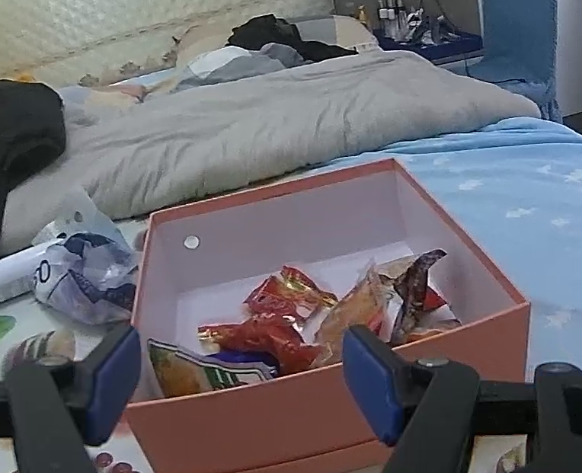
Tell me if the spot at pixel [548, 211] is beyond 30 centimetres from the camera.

yes

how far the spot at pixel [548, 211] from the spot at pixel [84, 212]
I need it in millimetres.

approximately 670 millimetres

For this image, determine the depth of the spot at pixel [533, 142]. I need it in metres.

approximately 0.895 metres

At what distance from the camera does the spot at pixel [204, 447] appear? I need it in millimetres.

approximately 385 millimetres

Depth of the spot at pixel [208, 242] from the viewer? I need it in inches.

approximately 26.8 inches

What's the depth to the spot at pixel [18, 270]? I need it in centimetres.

approximately 72.7 centimetres

